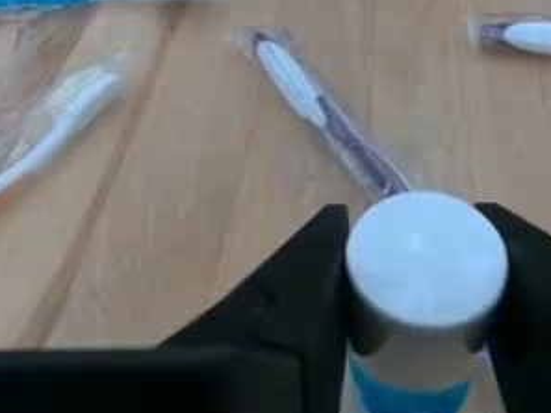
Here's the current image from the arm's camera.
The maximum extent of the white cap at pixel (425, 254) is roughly three centimetres.
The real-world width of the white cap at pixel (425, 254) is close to two centimetres.
